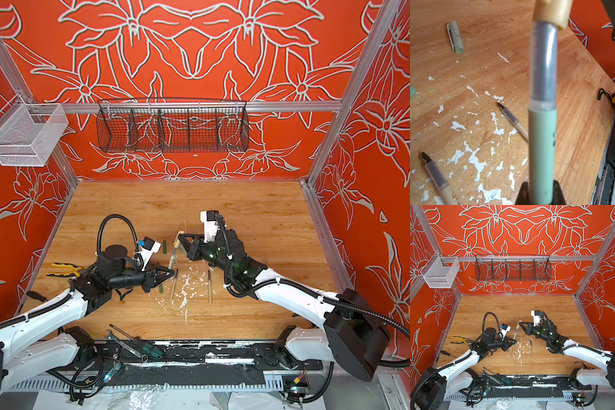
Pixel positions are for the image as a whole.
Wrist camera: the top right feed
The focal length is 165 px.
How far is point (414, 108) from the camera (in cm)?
20.1
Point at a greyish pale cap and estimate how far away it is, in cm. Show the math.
Position in the image: (455, 36)
Opposite edges: (450, 21), (458, 53)
Apparent span = sqrt((458 - 450)**2 + (53 - 21)**2) = 33 px
Actual span ~ 5.7 cm
Depth = focal length * actual span / apparent span = 165 * 5.7 / 33 = 28.5 cm
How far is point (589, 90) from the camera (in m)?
0.48
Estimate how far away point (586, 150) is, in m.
0.35
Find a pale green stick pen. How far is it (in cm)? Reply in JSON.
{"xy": [542, 156], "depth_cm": 6.1}
